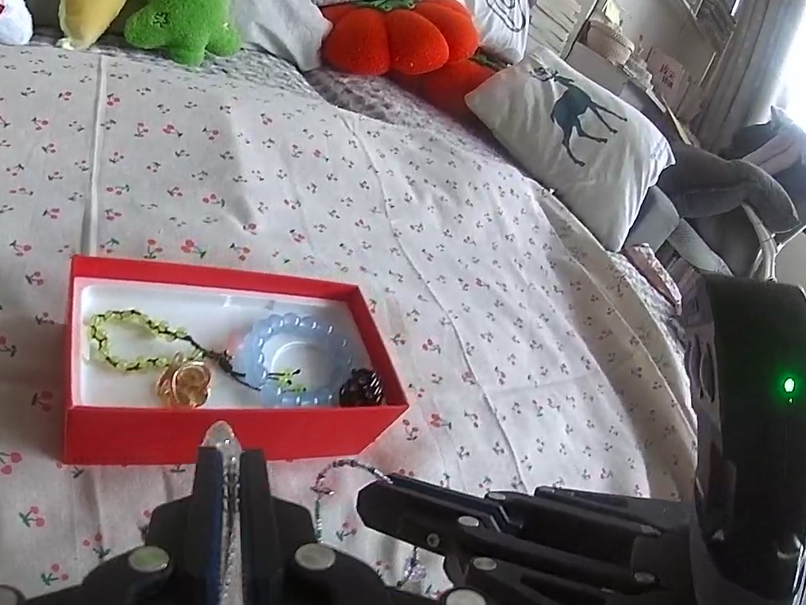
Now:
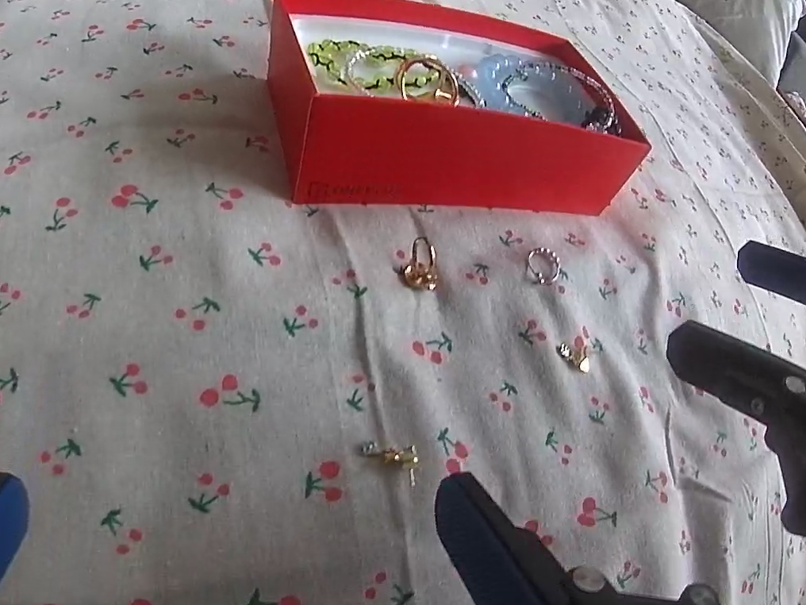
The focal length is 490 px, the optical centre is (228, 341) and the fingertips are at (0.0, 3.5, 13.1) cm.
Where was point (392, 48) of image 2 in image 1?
[169, 319]
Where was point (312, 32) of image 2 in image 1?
[100, 298]
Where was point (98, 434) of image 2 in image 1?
out of view
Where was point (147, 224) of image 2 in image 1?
out of view
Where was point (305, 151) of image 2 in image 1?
[67, 437]
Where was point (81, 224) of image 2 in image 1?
out of view
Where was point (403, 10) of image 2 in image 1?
[193, 273]
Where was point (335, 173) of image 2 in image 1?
[95, 451]
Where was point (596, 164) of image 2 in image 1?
[349, 426]
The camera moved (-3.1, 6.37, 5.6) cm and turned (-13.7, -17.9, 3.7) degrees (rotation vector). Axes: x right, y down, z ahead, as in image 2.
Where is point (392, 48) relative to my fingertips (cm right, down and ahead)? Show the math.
Match in image 1: (169, 319)
Lens distortion: too large to triangulate
Depth by eye ≈ 18.4 cm
Right of the camera ≈ 7.4 cm
Down from the camera ≈ -13.3 cm
From the fingertips = (right, down, depth) − fingertips = (7.4, -13.3, 18.4) − (0.0, 3.5, 13.1) = (7.4, -16.8, 5.3) cm
Would closing now pinch that exact spot? no
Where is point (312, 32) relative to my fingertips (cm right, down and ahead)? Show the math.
Match in image 1: (100, 298)
Lens distortion: too large to triangulate
Depth by eye ≈ 19.2 cm
Right of the camera ≈ 3.9 cm
Down from the camera ≈ -14.3 cm
From the fingertips = (right, down, depth) − fingertips = (3.9, -14.3, 19.2) − (0.0, 3.5, 13.1) = (3.9, -17.8, 6.1) cm
Would closing now pinch that exact spot? no
